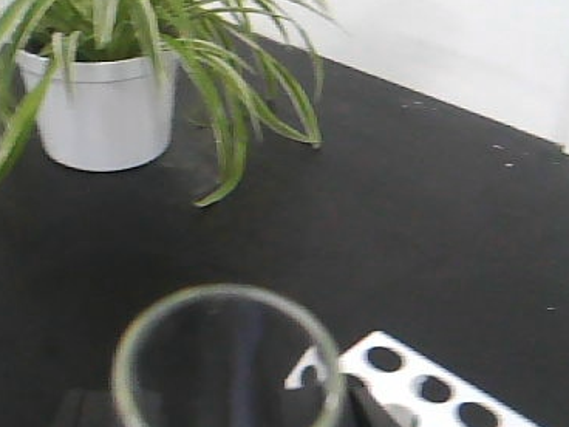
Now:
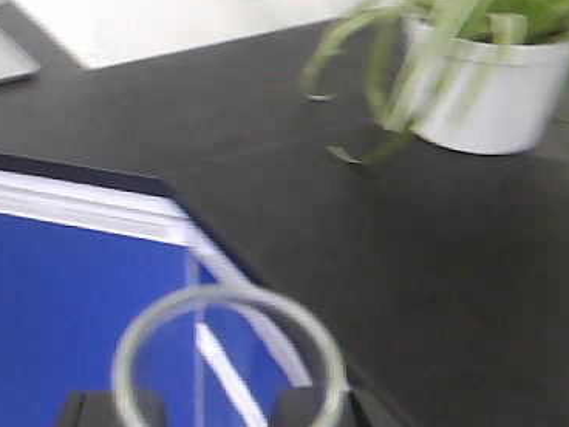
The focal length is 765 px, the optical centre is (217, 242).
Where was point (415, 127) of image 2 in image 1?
[40, 151]
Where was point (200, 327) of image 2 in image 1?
moved
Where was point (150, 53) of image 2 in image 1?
out of view
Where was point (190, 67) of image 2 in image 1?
out of view
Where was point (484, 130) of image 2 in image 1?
[102, 148]
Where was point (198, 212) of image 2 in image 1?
out of view
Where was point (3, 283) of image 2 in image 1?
out of view
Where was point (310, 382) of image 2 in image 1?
on the gripper
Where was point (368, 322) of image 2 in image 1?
out of view
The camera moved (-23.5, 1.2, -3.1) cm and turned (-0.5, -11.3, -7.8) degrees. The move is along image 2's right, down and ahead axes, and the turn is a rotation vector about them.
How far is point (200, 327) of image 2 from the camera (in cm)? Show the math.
Match in image 1: it moved, so can't triangulate
Estimated depth ≈ 11.3 cm
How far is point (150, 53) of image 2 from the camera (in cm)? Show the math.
Match in image 1: out of view, so can't triangulate
Estimated depth ≈ 106.0 cm
